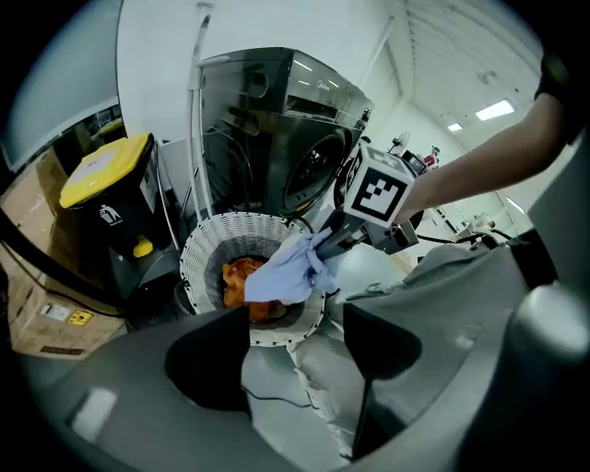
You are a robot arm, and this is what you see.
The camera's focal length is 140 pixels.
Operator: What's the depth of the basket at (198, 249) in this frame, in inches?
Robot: 15.2 in
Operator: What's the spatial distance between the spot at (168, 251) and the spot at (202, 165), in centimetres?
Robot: 56.0 cm
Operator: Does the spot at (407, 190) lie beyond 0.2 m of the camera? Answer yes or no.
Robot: no
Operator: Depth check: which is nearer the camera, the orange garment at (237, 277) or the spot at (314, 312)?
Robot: the spot at (314, 312)
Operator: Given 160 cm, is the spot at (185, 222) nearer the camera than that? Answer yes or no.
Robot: yes
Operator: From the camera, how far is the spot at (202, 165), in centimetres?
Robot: 38.2 cm
